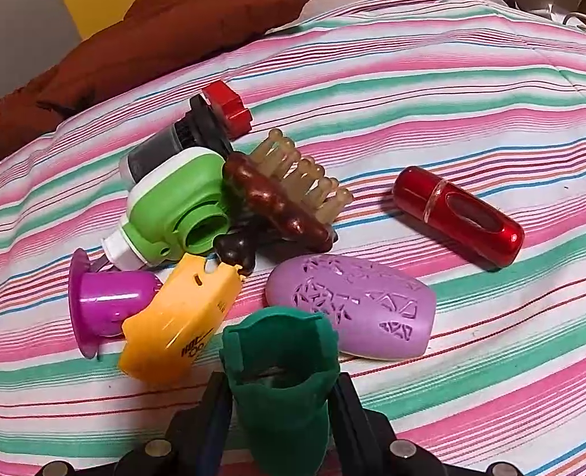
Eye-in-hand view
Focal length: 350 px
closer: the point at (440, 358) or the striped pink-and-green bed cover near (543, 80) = the point at (440, 358)
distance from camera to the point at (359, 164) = 21.1 centimeters
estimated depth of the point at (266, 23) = 30.6 centimeters
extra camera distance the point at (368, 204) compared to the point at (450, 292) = 3.9 centimeters
